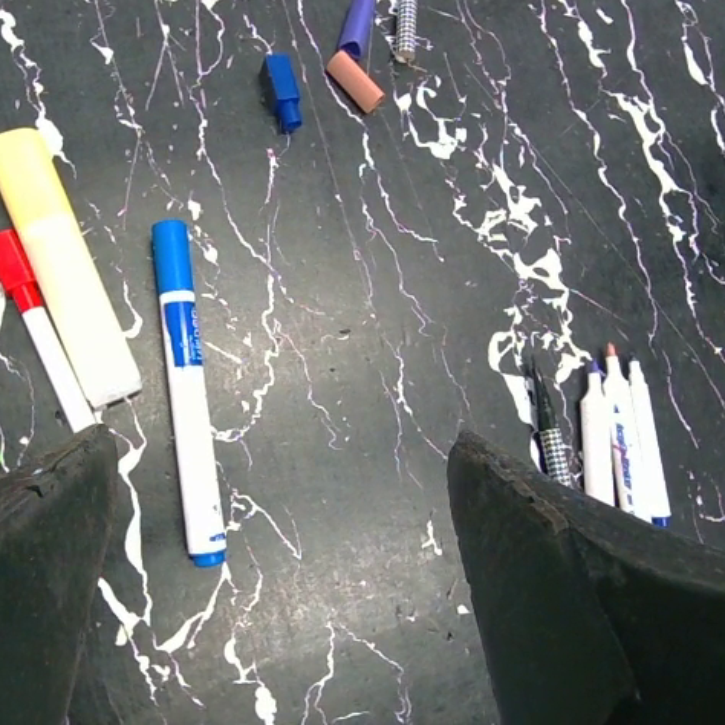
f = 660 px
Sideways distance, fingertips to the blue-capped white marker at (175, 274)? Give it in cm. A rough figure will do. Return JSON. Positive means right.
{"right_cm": -5}

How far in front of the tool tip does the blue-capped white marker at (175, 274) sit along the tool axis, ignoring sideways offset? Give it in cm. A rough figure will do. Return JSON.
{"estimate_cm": 12}

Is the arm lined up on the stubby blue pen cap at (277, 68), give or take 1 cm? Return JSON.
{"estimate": false}

